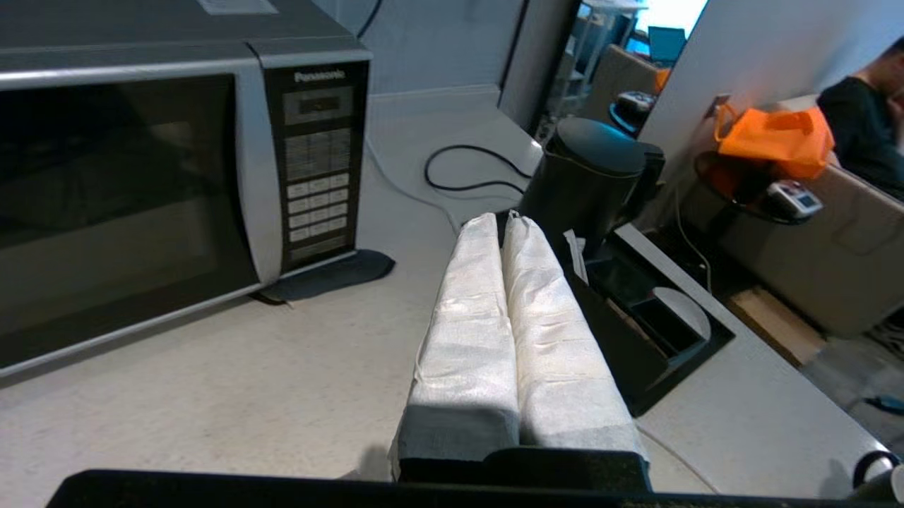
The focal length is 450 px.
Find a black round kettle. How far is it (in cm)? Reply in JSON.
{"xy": [591, 189], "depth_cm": 51.0}
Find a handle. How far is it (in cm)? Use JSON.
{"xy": [877, 457], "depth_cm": 51.7}
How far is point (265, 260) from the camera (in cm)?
47.1
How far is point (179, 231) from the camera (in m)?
0.40
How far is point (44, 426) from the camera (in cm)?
40.4
